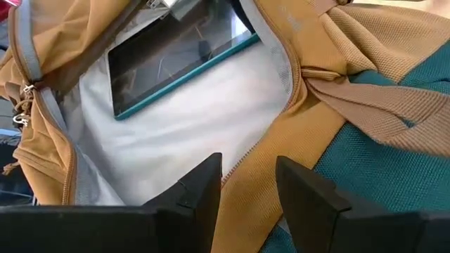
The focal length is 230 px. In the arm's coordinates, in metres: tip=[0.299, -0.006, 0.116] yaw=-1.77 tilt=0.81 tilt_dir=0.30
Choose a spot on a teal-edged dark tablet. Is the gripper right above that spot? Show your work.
Teal-edged dark tablet: pixel (179, 59)
Spot straight below the gripper: (265, 175)
Error right in the picture ≈ -0.095 m
Error up in the picture ≈ 0.132 m
Picture right, in the arm's axes = (cos(yaw), sin(yaw)) = (cos(-1.77), sin(-1.77)) = (-0.198, -0.980)
Picture up, in the arm's axes = (-sin(yaw), cos(yaw)) = (0.980, -0.198)
Move = error right * picture right + error up * picture up = -0.095 * (-0.198, -0.980) + 0.132 * (0.980, -0.198) = (0.148, 0.067) m
New position = tip + move = (0.299, -0.006) + (0.148, 0.067) = (0.447, 0.061) m
Length of the move = sqrt(0.148^2 + 0.067^2) = 0.162 m
Lined up (within 0.02 m)? 0.162 >= 0.02, so no
